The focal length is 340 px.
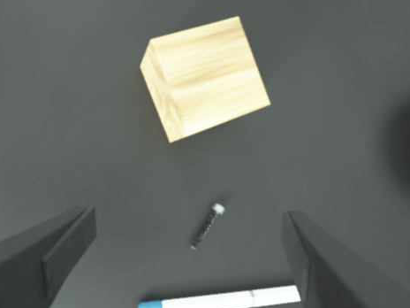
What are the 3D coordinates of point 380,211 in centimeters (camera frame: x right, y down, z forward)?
(12.9, 4.3, 24.5)

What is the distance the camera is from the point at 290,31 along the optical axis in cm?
23.0

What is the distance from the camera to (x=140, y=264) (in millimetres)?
196

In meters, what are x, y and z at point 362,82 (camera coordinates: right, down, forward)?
(0.116, -0.052, 0.245)

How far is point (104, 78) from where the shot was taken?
7.66 inches

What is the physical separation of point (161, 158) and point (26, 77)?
8.1 cm

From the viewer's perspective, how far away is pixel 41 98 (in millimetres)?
185

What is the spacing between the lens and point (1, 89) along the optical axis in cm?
18.0

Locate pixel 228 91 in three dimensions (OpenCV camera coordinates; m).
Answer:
(0.011, -0.030, 0.165)

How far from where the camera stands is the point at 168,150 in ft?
0.666

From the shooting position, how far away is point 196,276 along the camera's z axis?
20.4cm

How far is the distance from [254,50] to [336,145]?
8.8cm

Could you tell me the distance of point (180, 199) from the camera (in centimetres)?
20.3

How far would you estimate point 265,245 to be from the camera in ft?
0.714
